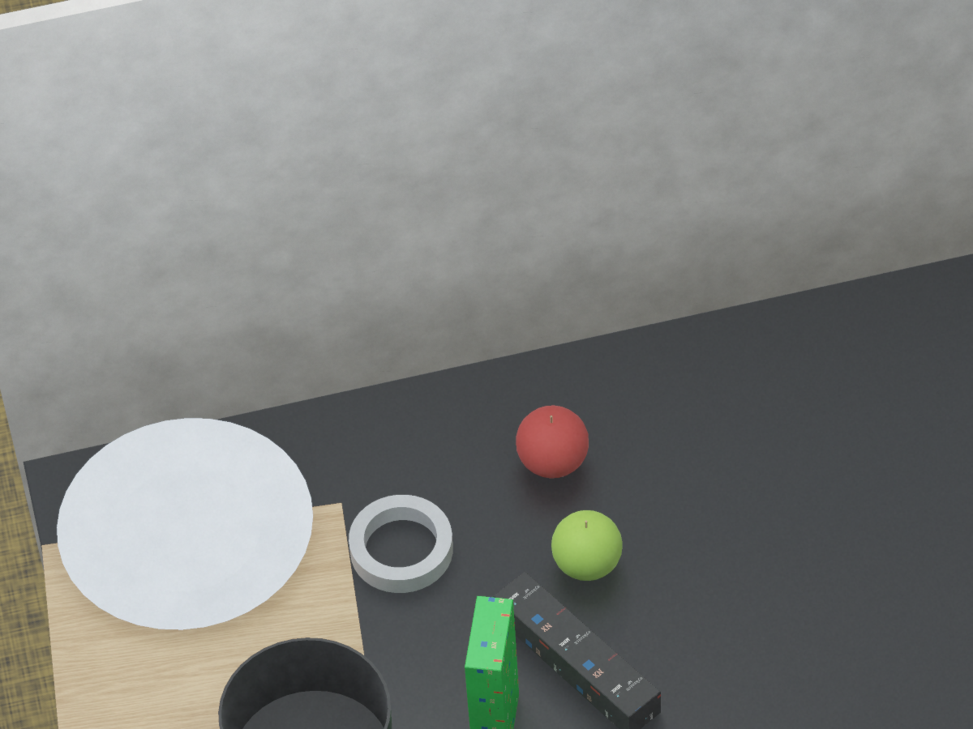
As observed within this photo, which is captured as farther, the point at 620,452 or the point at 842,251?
the point at 842,251

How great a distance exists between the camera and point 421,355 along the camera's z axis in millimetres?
4465

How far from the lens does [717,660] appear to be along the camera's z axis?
154.28 inches

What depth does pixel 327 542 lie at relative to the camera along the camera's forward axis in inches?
158.43

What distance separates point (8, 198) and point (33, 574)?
113.6cm

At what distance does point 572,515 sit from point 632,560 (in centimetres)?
8.7

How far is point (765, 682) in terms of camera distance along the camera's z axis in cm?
390.1

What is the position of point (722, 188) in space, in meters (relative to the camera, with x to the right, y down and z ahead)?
(0.266, -0.199, 4.354)

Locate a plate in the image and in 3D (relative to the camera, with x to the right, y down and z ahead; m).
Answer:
(185,523), at (-0.315, 0.167, 4.041)

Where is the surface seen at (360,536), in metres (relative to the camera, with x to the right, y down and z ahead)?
(-0.131, 0.178, 3.999)

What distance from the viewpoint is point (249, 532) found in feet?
13.224

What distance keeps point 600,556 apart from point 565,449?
0.136 metres

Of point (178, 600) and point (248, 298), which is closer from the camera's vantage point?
point (178, 600)

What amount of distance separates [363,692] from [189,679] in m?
0.187

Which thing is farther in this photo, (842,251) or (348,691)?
(842,251)

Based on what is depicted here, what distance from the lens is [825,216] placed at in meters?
4.441

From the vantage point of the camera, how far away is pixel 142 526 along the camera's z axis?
4.041m

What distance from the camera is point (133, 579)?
13.123 feet
